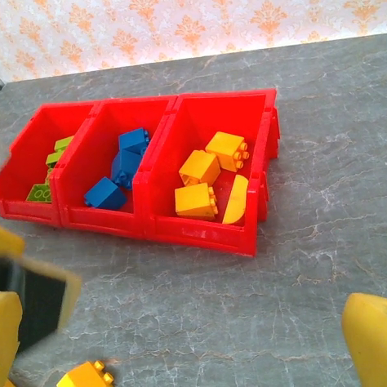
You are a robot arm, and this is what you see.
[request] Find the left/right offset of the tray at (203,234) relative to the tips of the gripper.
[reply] Right: 0.8 in
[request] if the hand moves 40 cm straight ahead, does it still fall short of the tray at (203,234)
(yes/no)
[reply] No
